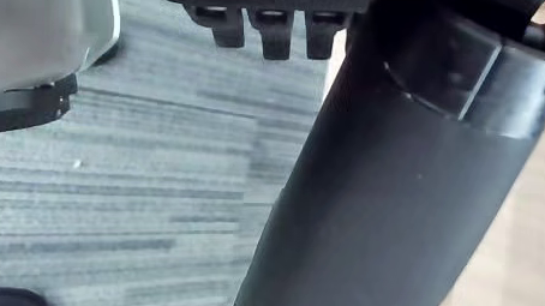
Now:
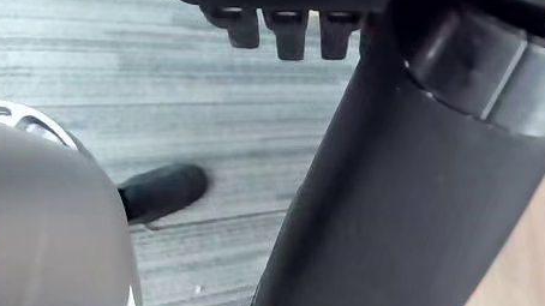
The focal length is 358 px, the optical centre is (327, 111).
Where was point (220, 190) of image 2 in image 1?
[130, 62]
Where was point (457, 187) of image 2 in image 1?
moved
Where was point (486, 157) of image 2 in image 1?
moved
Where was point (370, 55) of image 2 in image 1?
on the gripper
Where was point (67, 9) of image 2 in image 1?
out of view
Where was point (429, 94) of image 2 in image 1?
moved
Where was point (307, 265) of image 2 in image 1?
on the gripper
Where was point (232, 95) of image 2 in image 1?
out of view
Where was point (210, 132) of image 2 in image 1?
out of view
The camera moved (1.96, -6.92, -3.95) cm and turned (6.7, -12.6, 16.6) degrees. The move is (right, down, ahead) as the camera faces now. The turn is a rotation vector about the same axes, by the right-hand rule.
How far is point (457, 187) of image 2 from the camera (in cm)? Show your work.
Same point in image 1: it moved, so can't triangulate
Depth ≈ 4.9 cm
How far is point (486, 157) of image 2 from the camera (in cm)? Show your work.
Same point in image 1: it moved, so can't triangulate
Depth ≈ 4.8 cm
